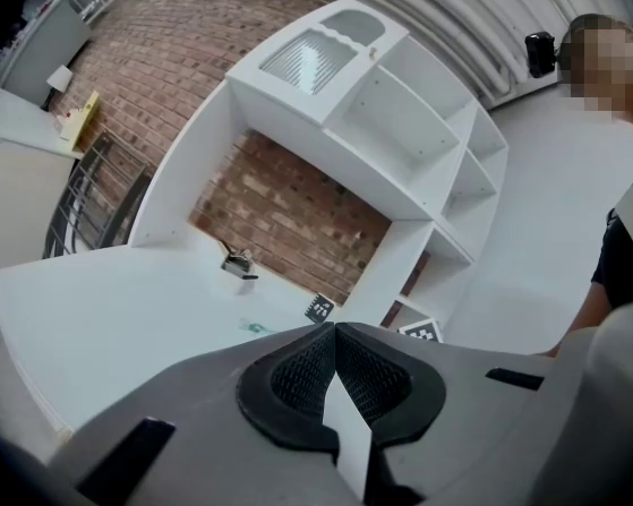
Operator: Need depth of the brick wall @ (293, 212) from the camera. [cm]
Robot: 67.8 centimeters
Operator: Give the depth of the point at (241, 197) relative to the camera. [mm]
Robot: 638 millimeters
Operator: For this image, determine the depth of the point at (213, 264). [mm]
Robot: 568 millimeters
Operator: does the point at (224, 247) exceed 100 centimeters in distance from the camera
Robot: no
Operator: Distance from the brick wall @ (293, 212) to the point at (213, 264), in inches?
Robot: 14.2 inches
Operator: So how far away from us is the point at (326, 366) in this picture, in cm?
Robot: 10.0 centimeters
